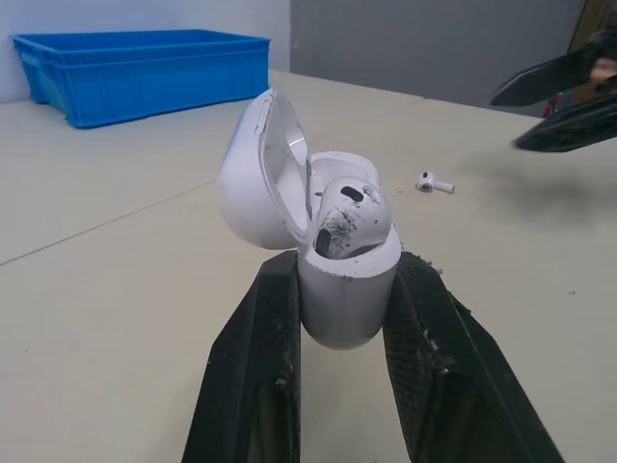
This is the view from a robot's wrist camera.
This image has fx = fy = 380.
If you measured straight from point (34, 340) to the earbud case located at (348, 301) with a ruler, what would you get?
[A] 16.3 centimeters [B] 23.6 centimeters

A

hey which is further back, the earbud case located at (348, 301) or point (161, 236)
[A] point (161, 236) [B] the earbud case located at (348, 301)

A

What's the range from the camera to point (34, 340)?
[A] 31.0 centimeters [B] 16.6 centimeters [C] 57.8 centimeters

B

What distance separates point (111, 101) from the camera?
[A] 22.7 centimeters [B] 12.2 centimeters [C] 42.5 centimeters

C

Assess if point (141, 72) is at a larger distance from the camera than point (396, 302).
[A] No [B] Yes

B

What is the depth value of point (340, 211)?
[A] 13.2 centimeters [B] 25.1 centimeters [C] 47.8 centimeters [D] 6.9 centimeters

D

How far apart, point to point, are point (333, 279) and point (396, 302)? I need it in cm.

1.4 centimeters

